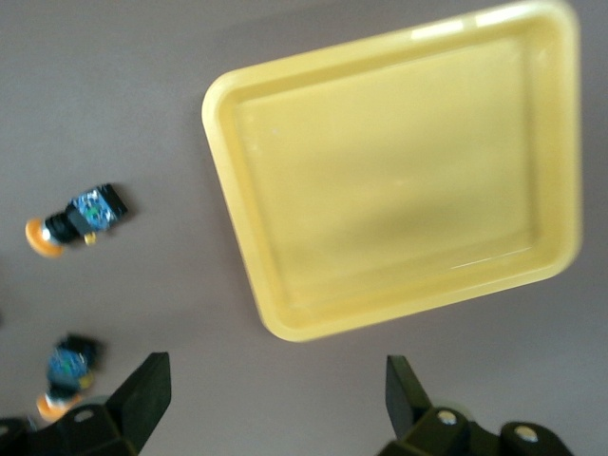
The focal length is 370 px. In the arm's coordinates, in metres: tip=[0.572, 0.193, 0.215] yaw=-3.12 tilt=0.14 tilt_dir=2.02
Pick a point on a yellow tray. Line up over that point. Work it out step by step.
Yellow tray: at (397, 166)
Going straight down, the gripper lands at: (280, 236)
Offset right in the image ≈ 0.119 m
Offset up in the image ≈ 0.068 m
Image right, in the arm's axes = (cos(yaw), sin(yaw)) = (cos(-3.12), sin(-3.12)) = (-1.000, -0.022)
Image up, in the arm's axes = (-sin(yaw), cos(yaw)) = (0.022, -1.000)
Move = offset right · image right + offset up · image up = 0.119 · (-1.000, -0.022) + 0.068 · (0.022, -1.000) = (-0.118, -0.071) m
Goal = tip + move = (0.572, 0.193) + (-0.118, -0.071) = (0.454, 0.122) m
Distance to move = √((-0.118)² + (-0.071)²) = 0.138 m
Already lined up (within 0.02 m)? 0.138 ≥ 0.02, so no
